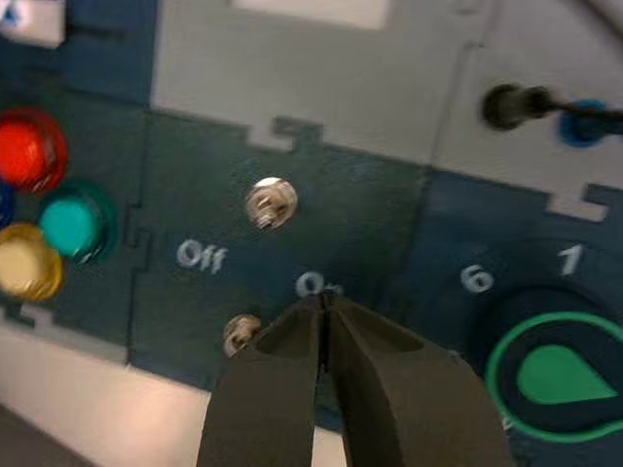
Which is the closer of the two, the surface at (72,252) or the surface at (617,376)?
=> the surface at (617,376)
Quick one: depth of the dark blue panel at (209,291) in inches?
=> 6.3 in
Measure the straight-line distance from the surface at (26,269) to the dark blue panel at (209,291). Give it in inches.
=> 3.0 in
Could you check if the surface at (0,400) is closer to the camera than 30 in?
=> yes
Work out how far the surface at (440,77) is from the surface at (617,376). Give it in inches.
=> 4.0 in
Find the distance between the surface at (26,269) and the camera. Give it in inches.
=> 6.4 in
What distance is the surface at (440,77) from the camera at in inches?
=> 5.1 in
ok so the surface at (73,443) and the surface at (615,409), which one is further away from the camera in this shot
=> the surface at (73,443)
